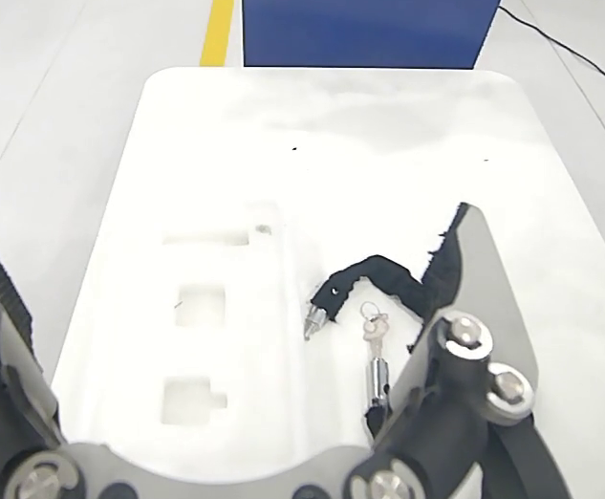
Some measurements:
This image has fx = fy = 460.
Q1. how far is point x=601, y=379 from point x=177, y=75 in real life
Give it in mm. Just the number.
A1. 673

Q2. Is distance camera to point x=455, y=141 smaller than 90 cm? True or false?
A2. true

